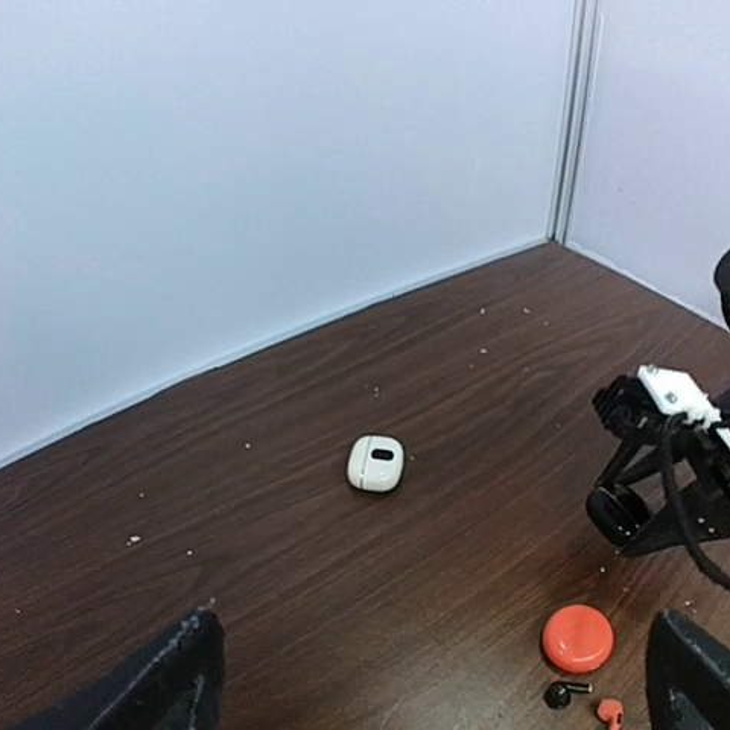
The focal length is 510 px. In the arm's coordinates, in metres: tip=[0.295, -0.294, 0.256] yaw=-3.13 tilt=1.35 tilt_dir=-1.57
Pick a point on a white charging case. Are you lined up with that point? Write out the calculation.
White charging case: at (374, 470)
Spot straight below the gripper: below the picture
Offset right in the picture ≈ -0.042 m
Offset up in the picture ≈ 0.245 m
Picture right, in the arm's axes = (cos(yaw), sin(yaw)) = (cos(-3.13), sin(-3.13)) = (-1.000, -0.012)
Picture up, in the arm's axes = (-sin(yaw), cos(yaw)) = (0.012, -1.000)
Move = offset right * picture right + offset up * picture up = -0.042 * (-1.000, -0.012) + 0.245 * (0.012, -1.000) = (0.045, -0.244) m
Goal = tip + move = (0.295, -0.294) + (0.045, -0.244) = (0.340, -0.538) m
Distance to move = sqrt(0.045^2 + (-0.244)^2) = 0.248 m
Lined up (within 0.02 m)? 0.248 >= 0.02, so no
